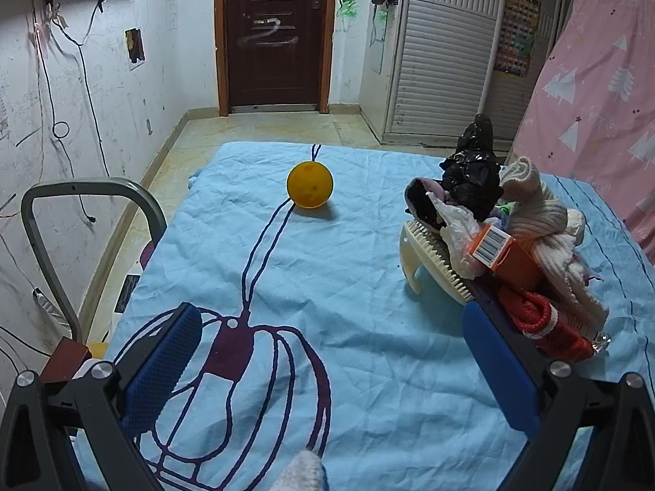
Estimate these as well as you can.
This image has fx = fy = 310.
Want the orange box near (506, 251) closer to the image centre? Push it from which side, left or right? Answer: right
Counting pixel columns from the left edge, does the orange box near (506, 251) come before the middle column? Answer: no
